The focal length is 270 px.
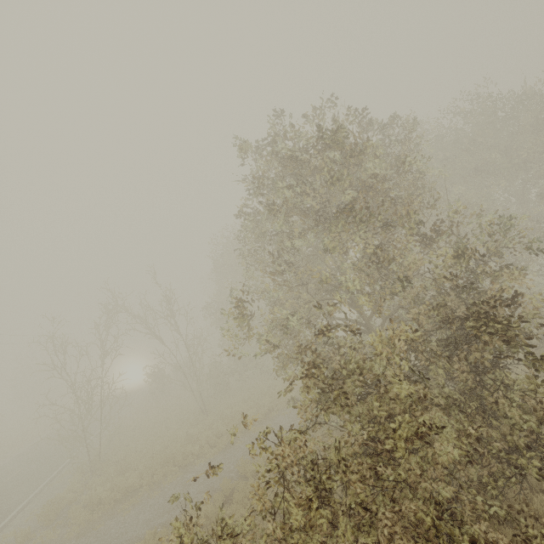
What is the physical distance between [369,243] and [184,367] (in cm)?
2963

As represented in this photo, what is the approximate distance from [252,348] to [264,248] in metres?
14.4

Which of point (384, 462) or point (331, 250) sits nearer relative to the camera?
point (384, 462)

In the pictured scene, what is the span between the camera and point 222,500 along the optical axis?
10273 millimetres

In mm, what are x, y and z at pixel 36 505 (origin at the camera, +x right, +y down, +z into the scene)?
(-12093, 11962, 13945)

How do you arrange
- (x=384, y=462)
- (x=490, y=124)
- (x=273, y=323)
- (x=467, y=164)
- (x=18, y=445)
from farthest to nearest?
(x=18, y=445) → (x=467, y=164) → (x=490, y=124) → (x=273, y=323) → (x=384, y=462)

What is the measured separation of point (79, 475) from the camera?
14.7 m

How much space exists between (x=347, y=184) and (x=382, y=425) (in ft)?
18.1

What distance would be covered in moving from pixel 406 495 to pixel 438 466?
0.89m

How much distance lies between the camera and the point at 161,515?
10.6 m

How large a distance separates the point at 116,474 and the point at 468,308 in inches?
709

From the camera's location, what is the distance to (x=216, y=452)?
46.2ft

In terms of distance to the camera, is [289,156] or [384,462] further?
[289,156]

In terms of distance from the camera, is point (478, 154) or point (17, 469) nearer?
point (478, 154)

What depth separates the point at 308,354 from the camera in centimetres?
1001

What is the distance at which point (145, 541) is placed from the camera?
9.35 metres

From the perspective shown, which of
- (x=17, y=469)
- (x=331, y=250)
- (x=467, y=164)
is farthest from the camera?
(x=17, y=469)

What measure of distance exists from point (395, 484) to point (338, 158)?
7486mm

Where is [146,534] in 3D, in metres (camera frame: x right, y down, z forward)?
(-4.43, 9.26, 9.61)

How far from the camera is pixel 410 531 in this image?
501cm

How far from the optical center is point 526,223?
50.7 feet
